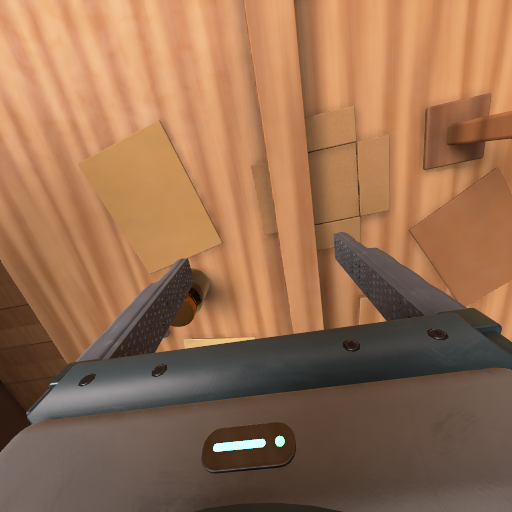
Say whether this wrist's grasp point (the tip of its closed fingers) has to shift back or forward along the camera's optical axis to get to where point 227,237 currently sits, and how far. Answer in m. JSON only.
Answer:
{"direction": "forward", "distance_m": 0.223}

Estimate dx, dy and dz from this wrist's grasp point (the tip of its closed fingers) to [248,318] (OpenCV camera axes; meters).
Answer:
(-0.021, 0.131, 0.287)

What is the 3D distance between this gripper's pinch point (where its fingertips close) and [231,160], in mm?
242

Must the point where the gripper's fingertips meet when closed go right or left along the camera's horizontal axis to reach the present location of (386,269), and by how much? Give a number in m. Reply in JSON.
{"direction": "right", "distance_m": 0.065}

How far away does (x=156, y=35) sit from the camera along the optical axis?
32.7cm

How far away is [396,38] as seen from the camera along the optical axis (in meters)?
0.325

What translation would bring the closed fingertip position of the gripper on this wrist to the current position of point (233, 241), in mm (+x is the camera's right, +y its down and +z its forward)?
(-47, -29, 226)

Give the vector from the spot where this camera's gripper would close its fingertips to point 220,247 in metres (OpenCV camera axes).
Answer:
(-0.072, -0.018, 0.231)

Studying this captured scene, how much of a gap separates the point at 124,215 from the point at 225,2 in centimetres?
34.6

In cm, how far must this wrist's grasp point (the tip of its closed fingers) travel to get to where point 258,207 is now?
22.1

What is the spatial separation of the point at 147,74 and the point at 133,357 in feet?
1.371

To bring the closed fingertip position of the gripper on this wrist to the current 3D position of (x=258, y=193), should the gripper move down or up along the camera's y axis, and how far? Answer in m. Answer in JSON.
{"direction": "up", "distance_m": 0.108}

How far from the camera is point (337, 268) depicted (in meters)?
0.451

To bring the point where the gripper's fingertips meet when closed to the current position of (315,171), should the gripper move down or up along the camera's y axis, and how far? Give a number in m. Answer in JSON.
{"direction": "up", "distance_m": 0.141}

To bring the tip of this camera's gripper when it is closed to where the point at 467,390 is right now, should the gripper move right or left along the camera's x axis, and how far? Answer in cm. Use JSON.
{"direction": "right", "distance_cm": 4.0}

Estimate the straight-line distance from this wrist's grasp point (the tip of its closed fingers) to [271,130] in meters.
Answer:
0.216

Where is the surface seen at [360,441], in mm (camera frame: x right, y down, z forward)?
(20, 36, 45)

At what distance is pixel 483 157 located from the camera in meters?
0.378

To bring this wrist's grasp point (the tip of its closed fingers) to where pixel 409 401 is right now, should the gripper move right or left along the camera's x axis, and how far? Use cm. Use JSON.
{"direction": "right", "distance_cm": 2.8}

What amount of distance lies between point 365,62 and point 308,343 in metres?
0.427
